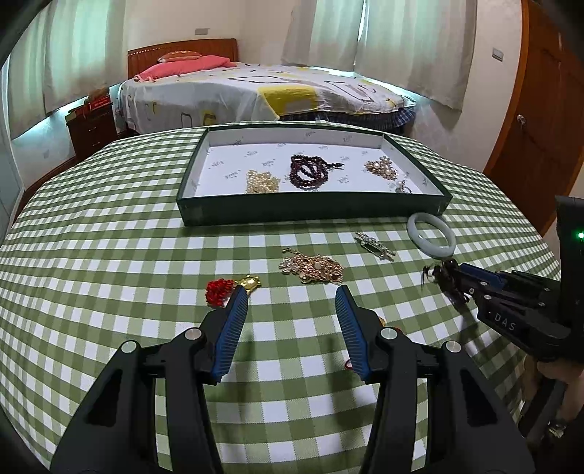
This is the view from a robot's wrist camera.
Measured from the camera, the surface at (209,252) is 7 inches away.
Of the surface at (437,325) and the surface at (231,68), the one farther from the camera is the surface at (231,68).
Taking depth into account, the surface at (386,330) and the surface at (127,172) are 15 inches apart.
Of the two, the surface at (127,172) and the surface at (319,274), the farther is the surface at (127,172).
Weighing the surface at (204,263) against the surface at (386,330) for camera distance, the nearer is the surface at (386,330).
